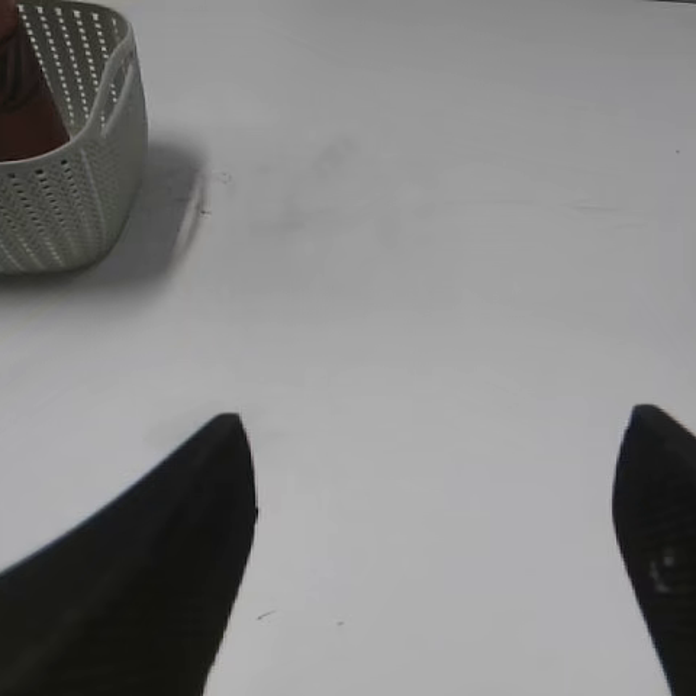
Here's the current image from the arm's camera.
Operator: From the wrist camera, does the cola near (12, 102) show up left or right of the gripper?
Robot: Looks like left.
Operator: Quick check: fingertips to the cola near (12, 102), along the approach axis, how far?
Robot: I'd say 26.0 centimetres.
